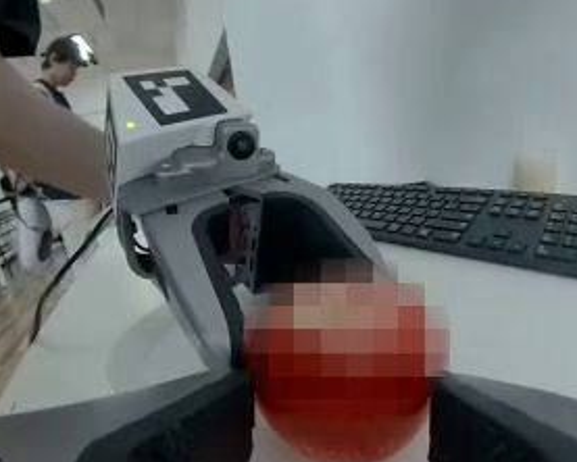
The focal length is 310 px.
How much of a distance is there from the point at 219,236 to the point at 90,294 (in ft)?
1.00

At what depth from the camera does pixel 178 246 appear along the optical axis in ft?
0.48

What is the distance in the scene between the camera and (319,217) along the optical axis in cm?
18.7

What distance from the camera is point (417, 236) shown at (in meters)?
0.31

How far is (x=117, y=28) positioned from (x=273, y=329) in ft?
18.61

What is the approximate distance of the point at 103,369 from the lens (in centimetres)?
24.4

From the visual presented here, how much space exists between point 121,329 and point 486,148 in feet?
1.71

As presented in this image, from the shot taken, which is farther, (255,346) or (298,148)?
(298,148)

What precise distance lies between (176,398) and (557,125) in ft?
1.45

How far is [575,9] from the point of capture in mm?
212

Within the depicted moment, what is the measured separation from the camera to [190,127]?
0.18 meters

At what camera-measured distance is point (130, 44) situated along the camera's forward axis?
426.3cm

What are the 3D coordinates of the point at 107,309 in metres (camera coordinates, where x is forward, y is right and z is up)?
(0.340, -0.209, -0.090)

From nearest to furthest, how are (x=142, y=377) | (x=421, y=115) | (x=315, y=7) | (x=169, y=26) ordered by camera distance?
(x=142, y=377) < (x=421, y=115) < (x=315, y=7) < (x=169, y=26)

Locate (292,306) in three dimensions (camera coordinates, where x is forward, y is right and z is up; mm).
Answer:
(121, 1, -29)

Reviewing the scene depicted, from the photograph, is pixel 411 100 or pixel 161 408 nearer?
pixel 161 408

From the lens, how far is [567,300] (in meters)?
0.17

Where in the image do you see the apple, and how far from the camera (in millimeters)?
[340,400], 104 millimeters
